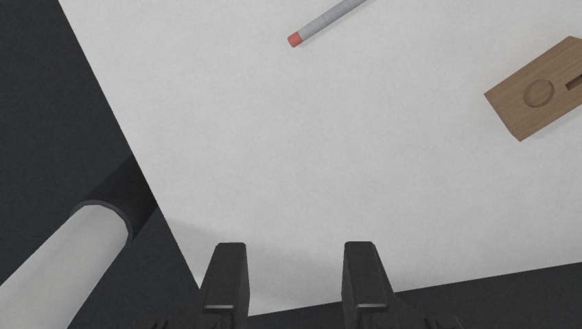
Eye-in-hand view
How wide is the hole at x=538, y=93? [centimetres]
3.1
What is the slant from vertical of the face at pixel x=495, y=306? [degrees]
0
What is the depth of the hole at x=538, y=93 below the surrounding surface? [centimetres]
0.7
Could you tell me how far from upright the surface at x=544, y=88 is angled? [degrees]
90
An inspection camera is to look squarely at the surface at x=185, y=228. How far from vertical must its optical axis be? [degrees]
0
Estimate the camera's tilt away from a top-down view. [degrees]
26
